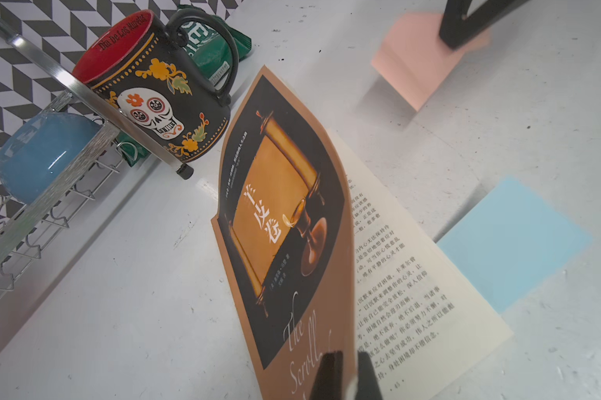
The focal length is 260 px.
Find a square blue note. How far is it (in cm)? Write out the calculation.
Pixel: (511, 241)
Opposite edges: (465, 275), (546, 203)
Apparent span = √((546 − 465)² + (275 − 203)²) = 108 px
True span ≈ 6.8 cm
Depth = focal length × true span / apparent span = 260 × 6.8 / 108 = 16.4 cm
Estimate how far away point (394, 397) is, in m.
0.148
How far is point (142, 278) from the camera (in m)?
0.277
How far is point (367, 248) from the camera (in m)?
0.193
